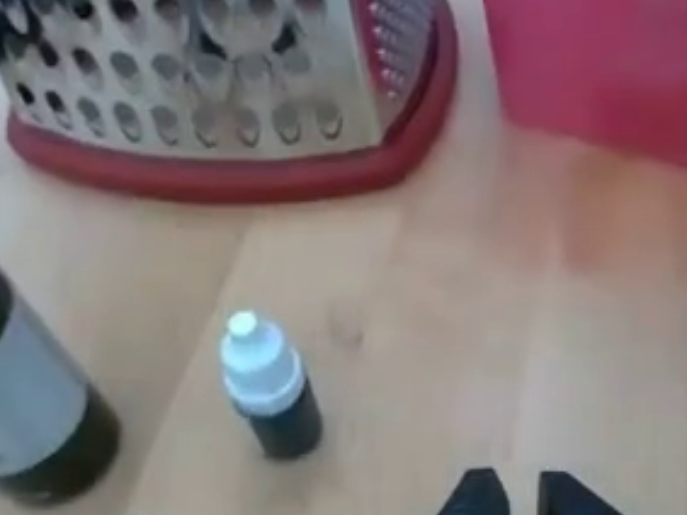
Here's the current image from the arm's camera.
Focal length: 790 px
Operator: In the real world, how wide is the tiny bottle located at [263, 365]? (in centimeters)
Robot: ~1.8 centimeters
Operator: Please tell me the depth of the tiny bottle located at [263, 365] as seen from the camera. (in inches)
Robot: ~6.8 inches
